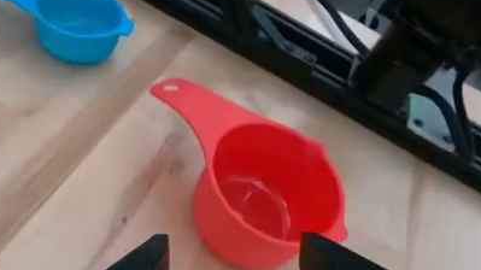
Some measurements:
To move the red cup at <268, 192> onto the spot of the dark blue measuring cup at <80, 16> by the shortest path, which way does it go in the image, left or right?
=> left
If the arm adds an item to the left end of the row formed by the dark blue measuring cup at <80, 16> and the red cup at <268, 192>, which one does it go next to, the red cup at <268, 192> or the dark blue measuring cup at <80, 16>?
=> the dark blue measuring cup
